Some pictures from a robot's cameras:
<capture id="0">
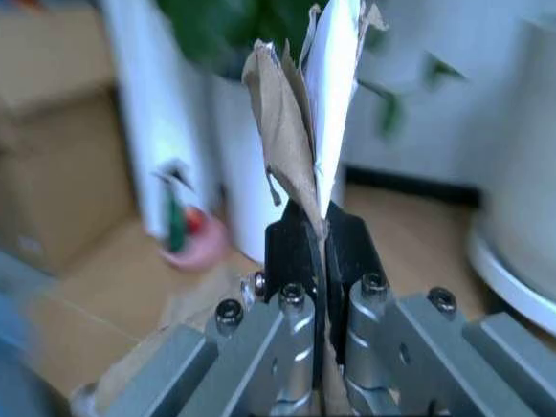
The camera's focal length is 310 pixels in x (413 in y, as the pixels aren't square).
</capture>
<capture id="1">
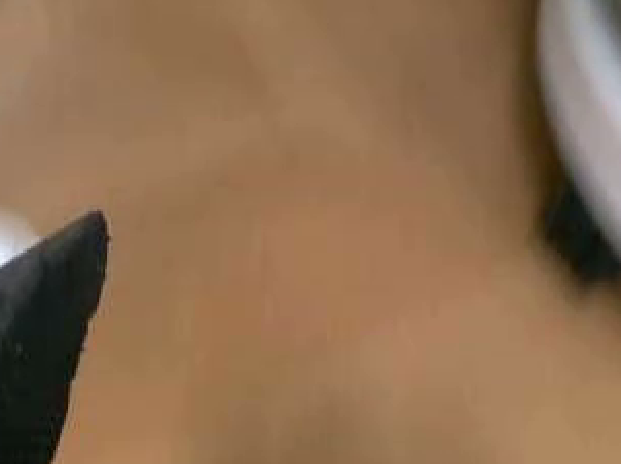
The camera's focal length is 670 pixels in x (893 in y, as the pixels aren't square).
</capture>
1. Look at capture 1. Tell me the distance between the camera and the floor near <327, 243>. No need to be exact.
42 cm
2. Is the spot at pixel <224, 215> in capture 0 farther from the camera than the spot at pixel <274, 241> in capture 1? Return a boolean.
true
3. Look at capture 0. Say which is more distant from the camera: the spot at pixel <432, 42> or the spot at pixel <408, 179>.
the spot at pixel <408, 179>
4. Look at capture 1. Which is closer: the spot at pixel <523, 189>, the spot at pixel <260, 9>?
the spot at pixel <523, 189>
